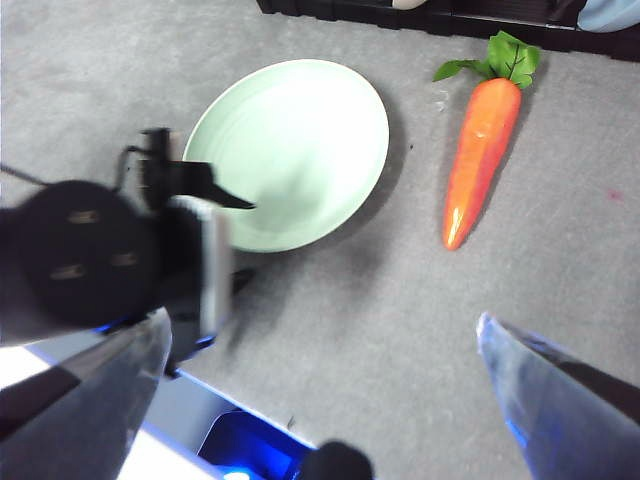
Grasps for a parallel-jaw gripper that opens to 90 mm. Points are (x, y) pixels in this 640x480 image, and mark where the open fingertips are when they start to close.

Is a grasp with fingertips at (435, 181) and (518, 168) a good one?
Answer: Yes

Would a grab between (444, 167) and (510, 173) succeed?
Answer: Yes

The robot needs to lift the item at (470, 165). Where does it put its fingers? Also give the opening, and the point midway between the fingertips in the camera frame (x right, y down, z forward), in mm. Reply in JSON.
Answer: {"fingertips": [[441, 166], [509, 179]], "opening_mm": 53, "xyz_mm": [117, -53, 362]}

